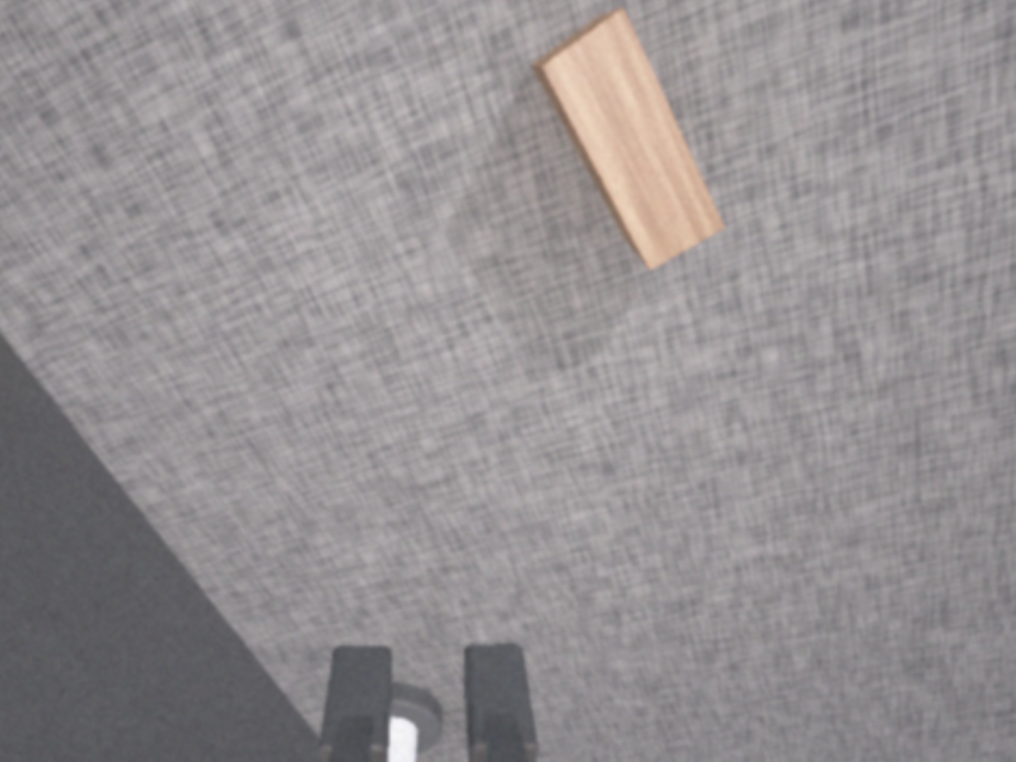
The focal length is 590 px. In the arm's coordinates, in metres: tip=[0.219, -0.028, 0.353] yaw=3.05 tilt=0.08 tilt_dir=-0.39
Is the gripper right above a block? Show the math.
Block: pixel (628, 139)
Spot straight below the gripper: (460, 239)
Error right in the picture ≈ 0.077 m
Error up in the picture ≈ 0.064 m
Picture right, in the arm's axes = (cos(yaw), sin(yaw)) = (cos(3.05), sin(3.05)) = (-0.996, 0.091)
Picture up, in the arm's axes = (-sin(yaw), cos(yaw)) = (-0.091, -0.996)
Move = error right · picture right + error up · picture up = 0.077 · (-0.996, 0.091) + 0.064 · (-0.091, -0.996) = (-0.083, -0.057) m
New position = tip + move = (0.219, -0.028) + (-0.083, -0.057) = (0.136, -0.085) m
Length of the move = √((-0.083)² + (-0.057)²) = 0.101 m
Lined up (within 0.02 m)? 0.101 ≥ 0.02, so no
